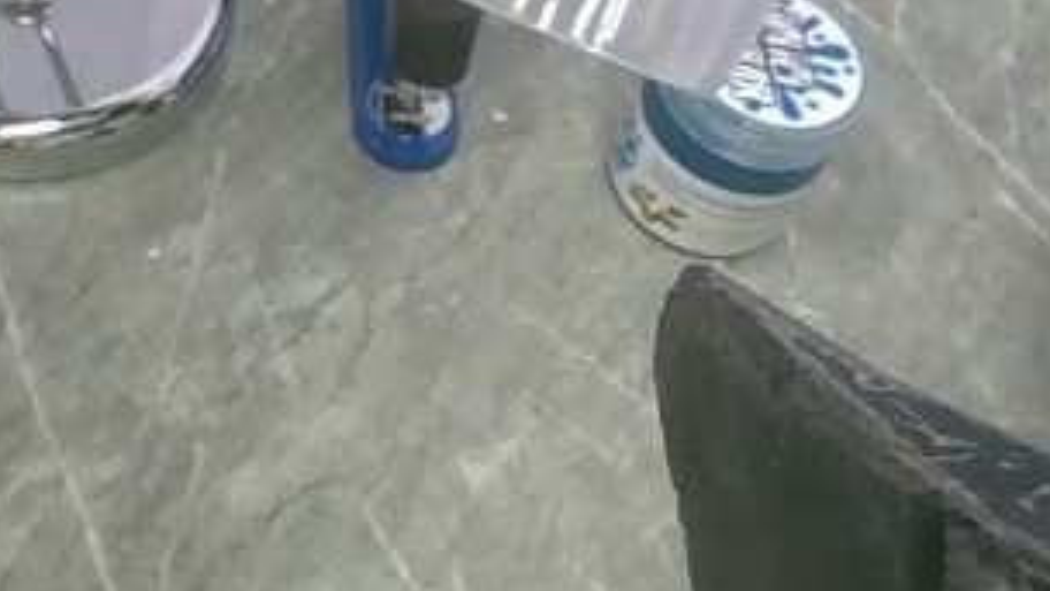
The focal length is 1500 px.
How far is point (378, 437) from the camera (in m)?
0.443
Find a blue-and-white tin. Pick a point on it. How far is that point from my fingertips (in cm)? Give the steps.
Where the fingertips would meet: pixel (249, 292), depth ≈ 14.9 cm
Blue-and-white tin: pixel (716, 157), depth ≈ 46.2 cm
Forward = object depth - fingertip depth = 46.2 - 14.9 = 31.3 cm
Right of the fingertips ≈ 13.2 cm
Down from the fingertips ≈ -0.5 cm
Distance = sqrt(forward^2 + right^2 + down^2) = sqrt(31.3^2 + 13.2^2 + (-0.5)^2) = 34.0 cm
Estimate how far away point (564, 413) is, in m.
0.457
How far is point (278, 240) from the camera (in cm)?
48.0
